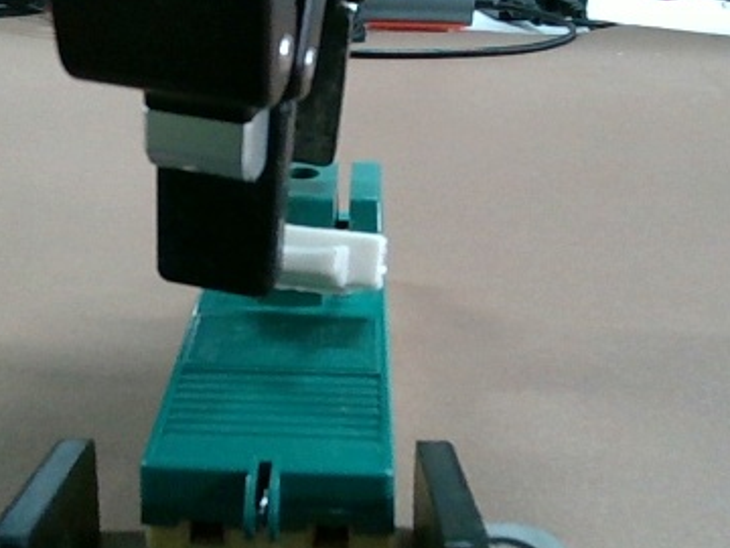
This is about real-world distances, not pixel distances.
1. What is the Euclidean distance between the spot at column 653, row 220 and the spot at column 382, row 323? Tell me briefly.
Roughly 0.168 m.
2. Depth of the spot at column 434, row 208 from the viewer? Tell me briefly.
Estimated at 0.302 m.
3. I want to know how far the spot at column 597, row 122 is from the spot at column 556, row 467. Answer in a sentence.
The distance is about 0.268 m.
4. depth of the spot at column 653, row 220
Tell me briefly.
Looks like 0.297 m.
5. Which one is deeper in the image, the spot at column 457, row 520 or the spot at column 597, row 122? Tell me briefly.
The spot at column 597, row 122.
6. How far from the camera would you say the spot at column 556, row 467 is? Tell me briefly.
0.177 m, roughly.
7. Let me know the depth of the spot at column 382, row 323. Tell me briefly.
0.168 m or so.
